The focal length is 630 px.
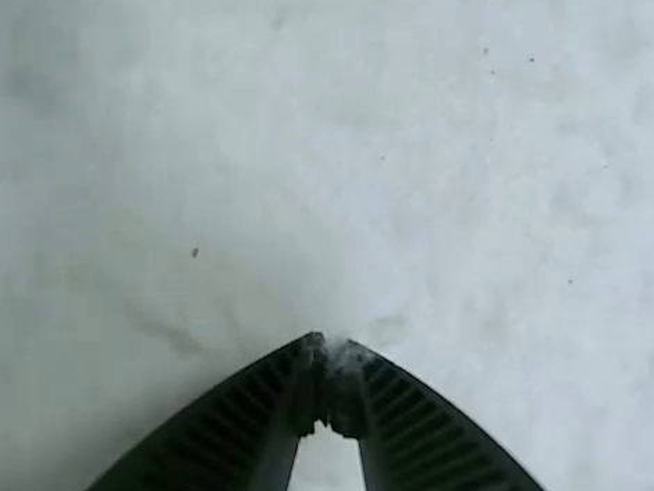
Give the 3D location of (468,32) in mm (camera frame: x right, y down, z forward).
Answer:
(39, -59, 174)

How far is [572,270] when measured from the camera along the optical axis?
0.565ft

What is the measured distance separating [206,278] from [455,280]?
6.7 centimetres

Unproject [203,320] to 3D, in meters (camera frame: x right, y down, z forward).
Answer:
(-0.032, 0.019, 0.164)

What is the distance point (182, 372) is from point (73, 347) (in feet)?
0.09

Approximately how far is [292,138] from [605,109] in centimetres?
9.0

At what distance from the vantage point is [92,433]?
0.16m

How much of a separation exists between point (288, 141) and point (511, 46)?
69 mm

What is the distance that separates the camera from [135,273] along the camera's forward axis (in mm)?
164

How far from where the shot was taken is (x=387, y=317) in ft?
0.55

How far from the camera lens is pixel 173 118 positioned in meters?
0.17

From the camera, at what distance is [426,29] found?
174mm

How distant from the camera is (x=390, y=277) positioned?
0.17m

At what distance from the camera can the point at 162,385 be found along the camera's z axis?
162 millimetres

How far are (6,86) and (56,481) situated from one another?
10.0 centimetres

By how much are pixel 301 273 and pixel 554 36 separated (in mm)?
100

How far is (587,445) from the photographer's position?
16.8 centimetres

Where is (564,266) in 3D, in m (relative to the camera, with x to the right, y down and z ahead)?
(0.066, 0.006, 0.172)
